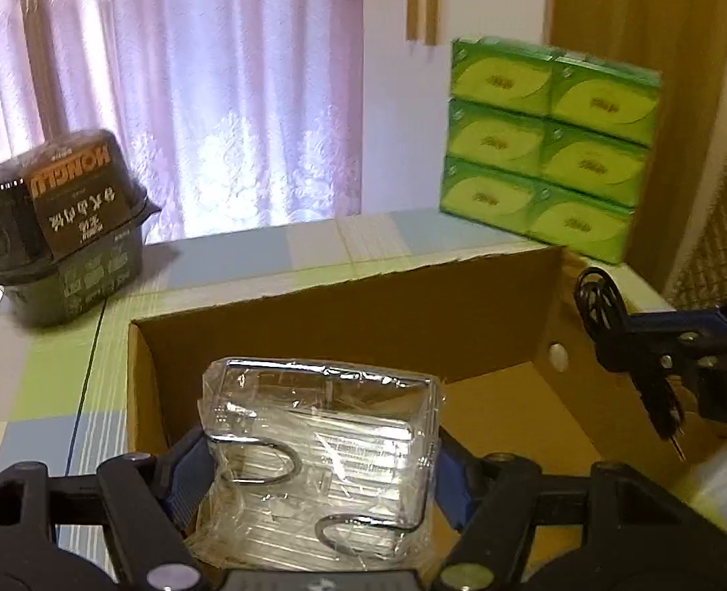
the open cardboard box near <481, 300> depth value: 17 inches.
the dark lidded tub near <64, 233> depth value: 19 inches.
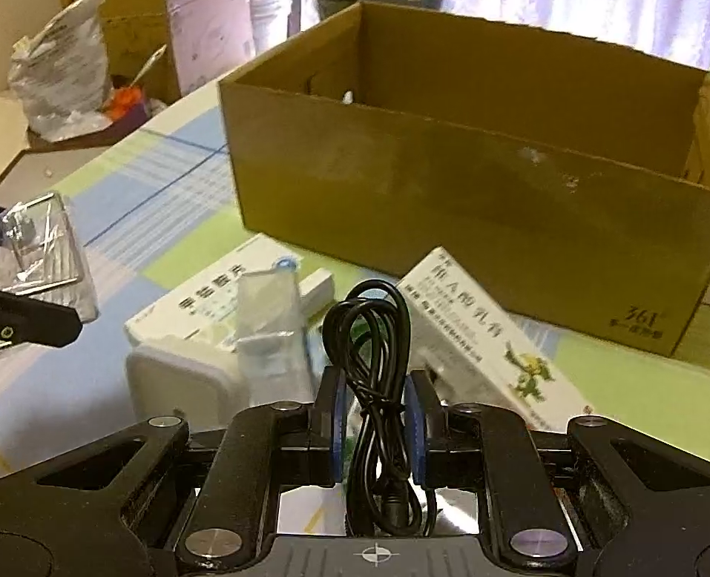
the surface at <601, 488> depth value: 3 inches.
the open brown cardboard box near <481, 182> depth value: 14 inches.
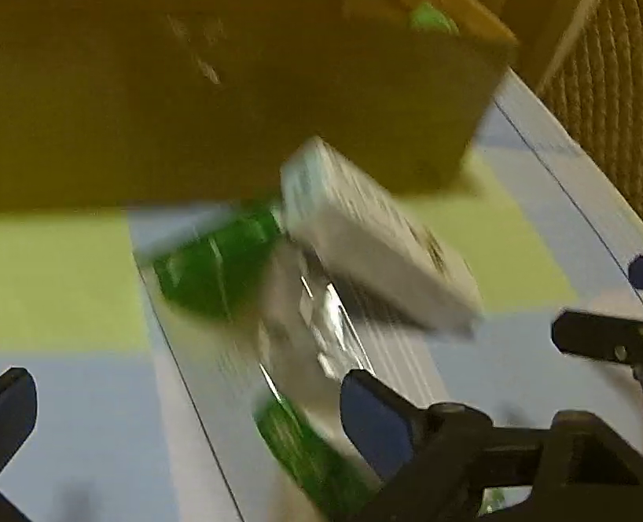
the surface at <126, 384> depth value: 10 inches.
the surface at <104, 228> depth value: 13 inches.
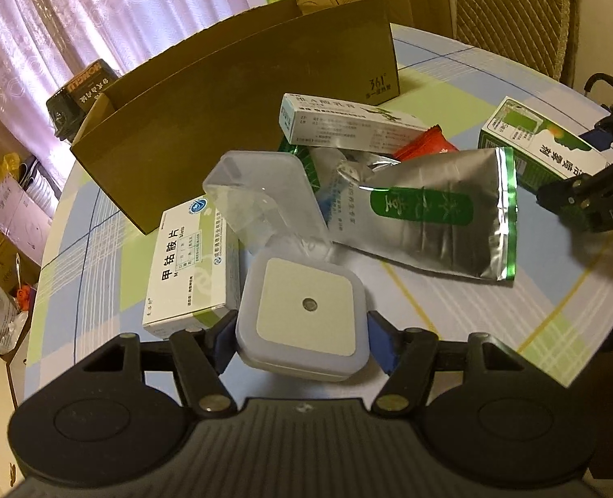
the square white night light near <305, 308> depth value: 6 inches.
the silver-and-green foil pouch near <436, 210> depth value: 7 inches.
